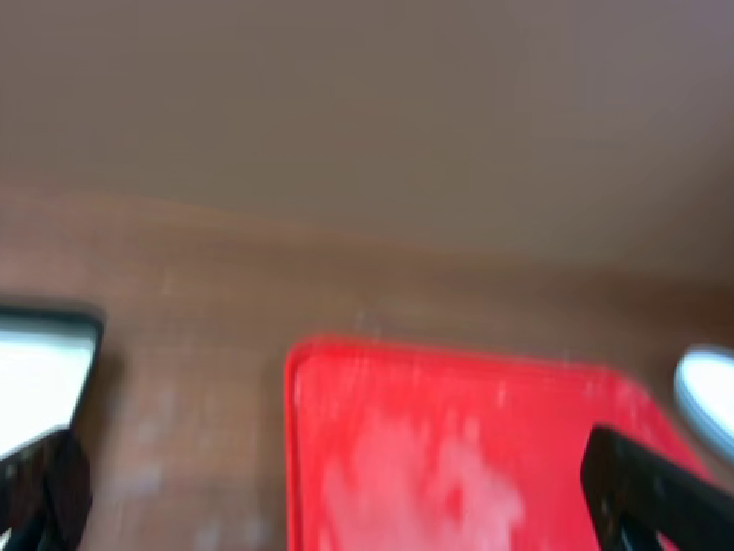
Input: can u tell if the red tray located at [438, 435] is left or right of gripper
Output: Right.
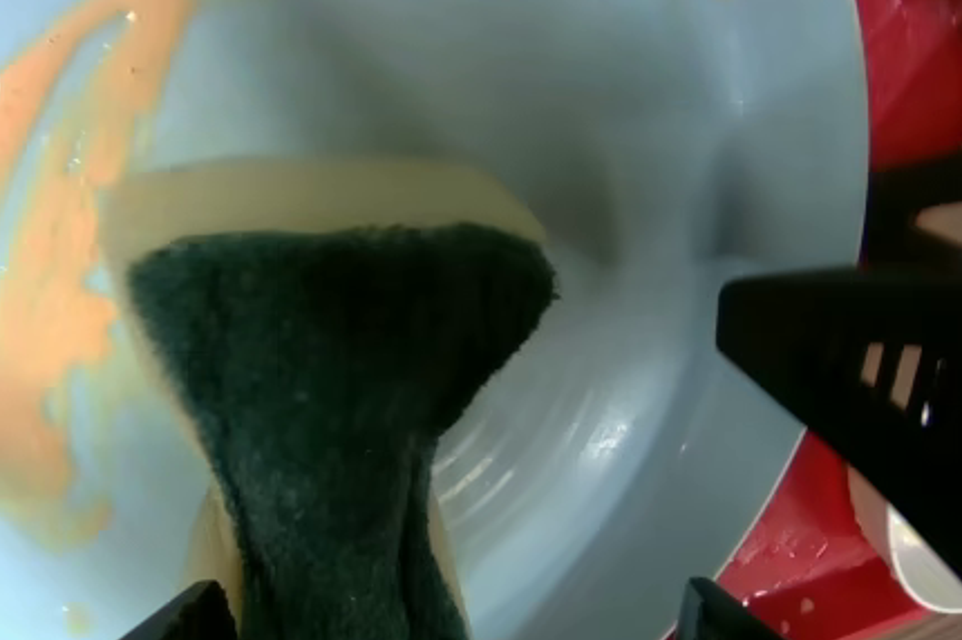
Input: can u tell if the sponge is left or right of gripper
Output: Left.
